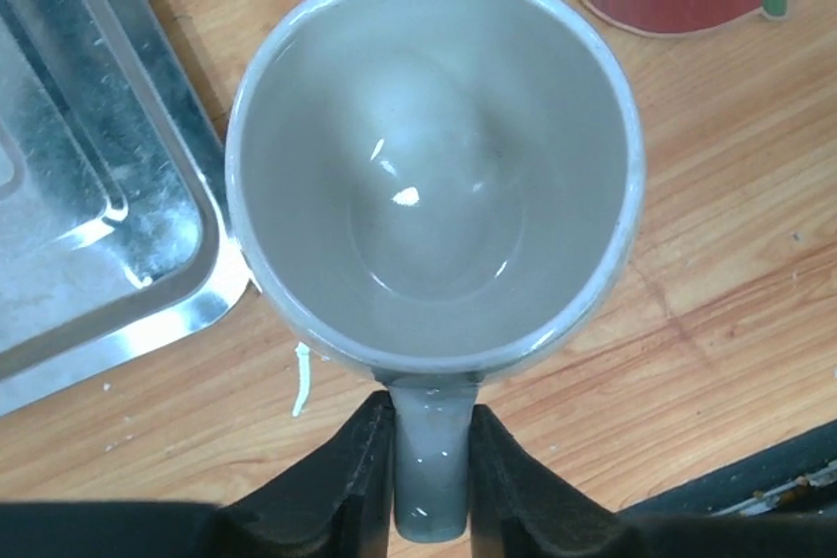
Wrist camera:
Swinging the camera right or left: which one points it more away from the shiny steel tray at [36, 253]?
Right
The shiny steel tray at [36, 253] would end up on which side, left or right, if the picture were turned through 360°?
Left
